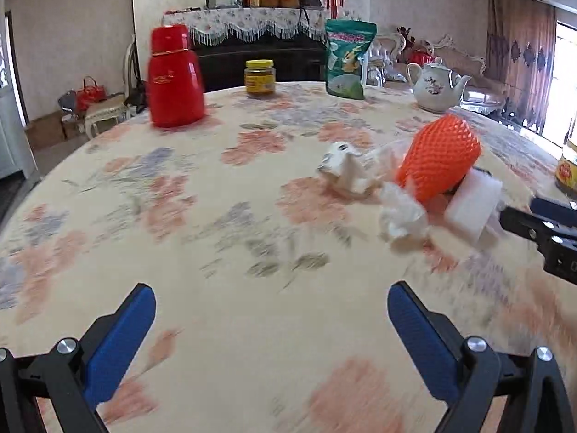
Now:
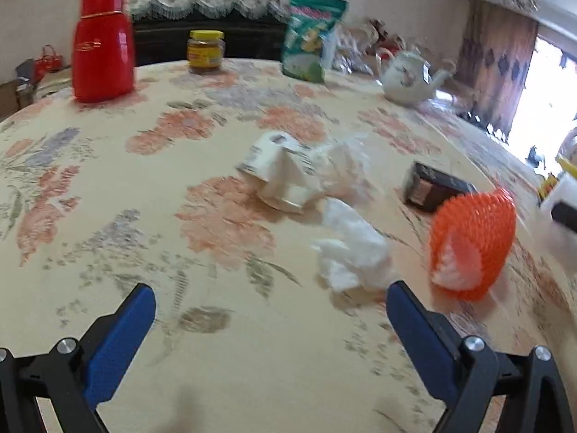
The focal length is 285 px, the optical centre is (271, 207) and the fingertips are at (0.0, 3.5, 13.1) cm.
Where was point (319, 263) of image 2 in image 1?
[380, 225]
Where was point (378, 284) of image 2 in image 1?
[421, 234]
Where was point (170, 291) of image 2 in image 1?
[285, 247]
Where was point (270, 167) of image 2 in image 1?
[341, 166]
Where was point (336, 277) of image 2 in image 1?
[393, 231]
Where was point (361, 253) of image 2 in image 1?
[408, 213]
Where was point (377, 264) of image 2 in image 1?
[418, 220]
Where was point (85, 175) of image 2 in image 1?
[194, 181]
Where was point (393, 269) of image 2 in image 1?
[430, 224]
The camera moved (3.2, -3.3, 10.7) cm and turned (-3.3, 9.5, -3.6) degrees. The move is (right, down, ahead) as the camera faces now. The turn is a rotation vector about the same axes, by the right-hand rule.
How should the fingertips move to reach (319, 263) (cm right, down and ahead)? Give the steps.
In image 1: (380, 225)
Lens distortion: small
With the camera's turn undone = (380, 225) rotated by (3.3, -9.5, 3.6) degrees = (328, 213)
Shift in y = 213 - 263 = -50 px
Pixels from centre = 213 - 207 = 6 px
Depth = (focal length * move down - pixels from centre * move ahead) / shift = (285 * (-3.3) - 6 * 10.7) / (-50) = (-940.5 - 64.2) / (-50) = -1004.7 / (-50) = 20.1 cm
Right of the camera ~ 3.4 cm
Down from the camera ~ 4.1 cm
From the fingertips = (right, down, depth) - fingertips = (3.4, 4.1, 20.1) - (0.0, 3.5, 13.1) = (3.4, 0.6, 7.0) cm
Would the fingertips close on that exact spot? no
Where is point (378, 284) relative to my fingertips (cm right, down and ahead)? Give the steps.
In image 1: (421, 234)
Lens distortion: significant, but it mostly cancels in the depth
With the camera's turn undone = (421, 234) rotated by (3.3, -9.5, 3.6) degrees = (363, 223)
Shift in y = 223 - 284 = -61 px
Pixels from centre = 223 - 207 = 16 px
Depth = (focal length * move down - pixels from centre * move ahead) / shift = (285 * (-3.3) - 16 * 10.7) / (-61) = (-940.5 - 171.2) / (-61) = -1111.7 / (-61) = 18.2 cm
Right of the camera ~ 7.4 cm
Down from the camera ~ 5.4 cm
From the fingertips = (right, down, depth) - fingertips = (7.4, 5.4, 18.2) - (0.0, 3.5, 13.1) = (7.4, 1.9, 5.1) cm
Would the fingertips close on that exact spot? no
